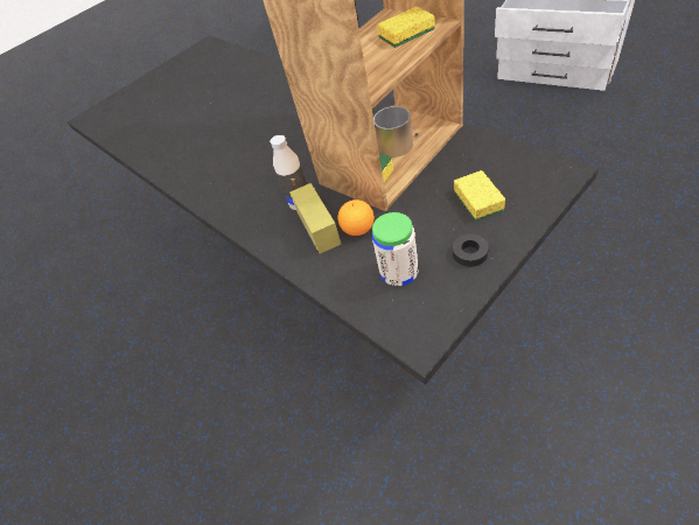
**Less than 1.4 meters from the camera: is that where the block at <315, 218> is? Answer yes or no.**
Yes

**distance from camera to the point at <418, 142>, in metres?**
Depth: 1.08 meters.

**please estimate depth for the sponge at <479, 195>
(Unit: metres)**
0.91 meters from the camera.

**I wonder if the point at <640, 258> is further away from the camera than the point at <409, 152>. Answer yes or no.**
Yes

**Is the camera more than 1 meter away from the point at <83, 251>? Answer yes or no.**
Yes

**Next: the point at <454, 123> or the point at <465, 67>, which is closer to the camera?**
The point at <454, 123> is the nearer one.

